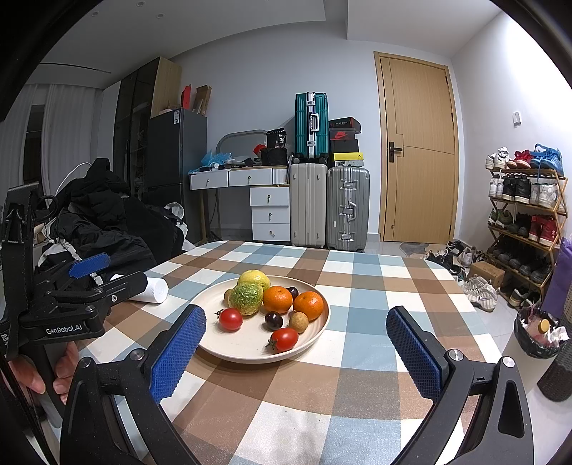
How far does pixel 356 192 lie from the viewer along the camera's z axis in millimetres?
1939

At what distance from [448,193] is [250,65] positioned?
10.022ft

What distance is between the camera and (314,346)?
256 mm

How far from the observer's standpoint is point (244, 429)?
0.141 m

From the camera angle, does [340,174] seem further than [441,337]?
Yes

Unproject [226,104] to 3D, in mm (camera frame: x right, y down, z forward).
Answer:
(-887, -1820, 2268)

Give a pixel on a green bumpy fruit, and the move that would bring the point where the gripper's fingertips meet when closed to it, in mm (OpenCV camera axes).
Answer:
(246, 299), offset (-70, 35, 164)

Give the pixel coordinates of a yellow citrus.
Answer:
(254, 279)

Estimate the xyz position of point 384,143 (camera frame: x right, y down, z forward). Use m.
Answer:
(1.051, -1.222, 2.241)

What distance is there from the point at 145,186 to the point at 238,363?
274.7cm

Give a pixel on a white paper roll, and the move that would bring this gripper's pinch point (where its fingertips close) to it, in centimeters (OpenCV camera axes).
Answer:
(154, 290), offset (-24.6, 3.7, 18.7)

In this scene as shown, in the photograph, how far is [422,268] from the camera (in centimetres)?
48.9

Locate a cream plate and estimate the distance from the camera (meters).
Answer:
(247, 343), 0.256 meters

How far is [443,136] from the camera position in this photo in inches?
81.82

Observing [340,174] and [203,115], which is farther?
[203,115]

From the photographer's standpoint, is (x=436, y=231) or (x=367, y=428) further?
(x=436, y=231)

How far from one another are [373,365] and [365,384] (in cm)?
3.1

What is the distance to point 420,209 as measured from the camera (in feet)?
7.920

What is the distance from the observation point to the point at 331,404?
171 mm

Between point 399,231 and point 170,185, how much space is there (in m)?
2.766

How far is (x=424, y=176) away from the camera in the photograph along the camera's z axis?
2285mm
